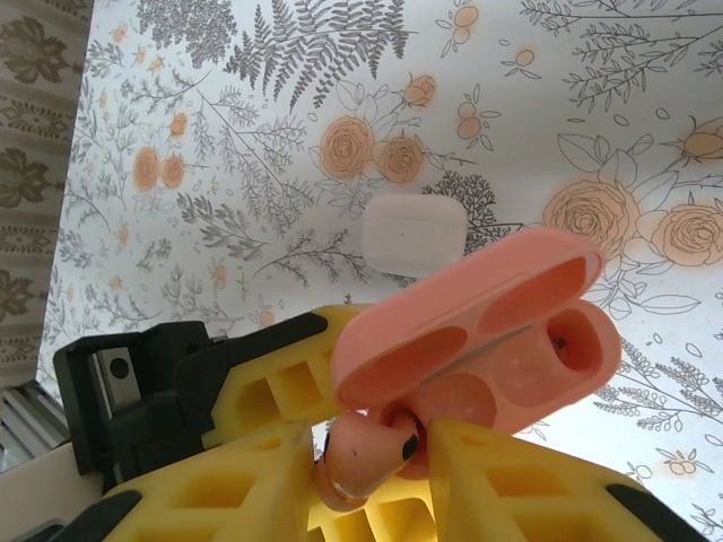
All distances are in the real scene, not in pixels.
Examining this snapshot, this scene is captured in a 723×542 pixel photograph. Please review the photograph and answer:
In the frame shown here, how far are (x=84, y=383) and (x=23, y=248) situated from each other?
1.746 ft

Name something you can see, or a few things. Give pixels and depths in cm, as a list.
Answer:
- white closed case (415, 234): 25.1 cm
- coral-pink charging case (475, 328): 8.6 cm
- flowered tablecloth (284, 136): 30.6 cm
- coral-pink earbud (364, 457): 8.5 cm

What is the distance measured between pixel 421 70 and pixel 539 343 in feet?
0.657

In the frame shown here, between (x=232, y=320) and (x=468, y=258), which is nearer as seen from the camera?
(x=468, y=258)

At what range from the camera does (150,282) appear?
1.270 ft

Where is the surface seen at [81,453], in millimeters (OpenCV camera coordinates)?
(-72, 47, 111)

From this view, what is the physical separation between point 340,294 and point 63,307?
36.5 centimetres

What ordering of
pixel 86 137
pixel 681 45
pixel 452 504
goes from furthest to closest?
pixel 86 137, pixel 681 45, pixel 452 504

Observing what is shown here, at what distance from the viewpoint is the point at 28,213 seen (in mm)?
519

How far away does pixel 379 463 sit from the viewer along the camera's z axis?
85 mm

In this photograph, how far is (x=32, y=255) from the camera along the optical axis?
533mm

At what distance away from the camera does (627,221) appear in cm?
19.6

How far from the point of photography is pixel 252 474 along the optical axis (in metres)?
0.070

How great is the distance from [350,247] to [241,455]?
207 millimetres

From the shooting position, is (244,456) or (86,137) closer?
(244,456)

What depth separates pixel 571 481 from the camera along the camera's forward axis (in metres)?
0.064

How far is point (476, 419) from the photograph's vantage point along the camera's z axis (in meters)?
0.098

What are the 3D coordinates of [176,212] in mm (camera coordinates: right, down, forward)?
(-158, -48, 368)
